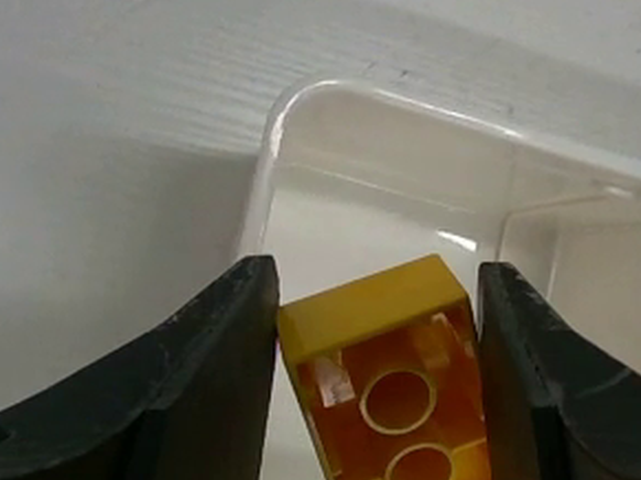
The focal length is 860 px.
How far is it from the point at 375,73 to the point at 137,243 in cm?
9.2

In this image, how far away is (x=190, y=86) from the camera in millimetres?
266

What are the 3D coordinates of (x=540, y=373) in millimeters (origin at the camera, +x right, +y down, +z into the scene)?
(24, 14, 92)

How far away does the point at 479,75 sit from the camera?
0.288m

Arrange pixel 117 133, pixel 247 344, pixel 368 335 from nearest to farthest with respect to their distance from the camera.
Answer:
1. pixel 247 344
2. pixel 368 335
3. pixel 117 133

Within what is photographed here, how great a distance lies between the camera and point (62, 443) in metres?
0.077

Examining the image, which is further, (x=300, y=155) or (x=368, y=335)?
(x=300, y=155)

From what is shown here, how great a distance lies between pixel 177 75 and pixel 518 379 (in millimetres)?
196

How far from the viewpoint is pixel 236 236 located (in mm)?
269

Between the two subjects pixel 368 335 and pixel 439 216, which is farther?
pixel 439 216

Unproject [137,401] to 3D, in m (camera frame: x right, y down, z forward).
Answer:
(-0.018, 0.016, 0.089)

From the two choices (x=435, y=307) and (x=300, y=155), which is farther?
(x=300, y=155)

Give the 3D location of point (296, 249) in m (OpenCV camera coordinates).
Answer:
(-0.007, 0.003, 0.273)

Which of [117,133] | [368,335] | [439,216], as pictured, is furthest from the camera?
[439,216]

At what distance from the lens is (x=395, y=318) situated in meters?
0.141

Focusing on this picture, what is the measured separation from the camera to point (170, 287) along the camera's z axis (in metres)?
0.266

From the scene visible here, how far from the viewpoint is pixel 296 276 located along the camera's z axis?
27.3 centimetres

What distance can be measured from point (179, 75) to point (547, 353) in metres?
0.192

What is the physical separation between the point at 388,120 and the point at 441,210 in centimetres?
8.6

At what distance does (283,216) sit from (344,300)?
0.126 meters

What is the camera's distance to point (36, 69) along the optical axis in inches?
10.10

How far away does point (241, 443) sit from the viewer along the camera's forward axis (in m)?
0.112

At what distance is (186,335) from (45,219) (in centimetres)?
16.2
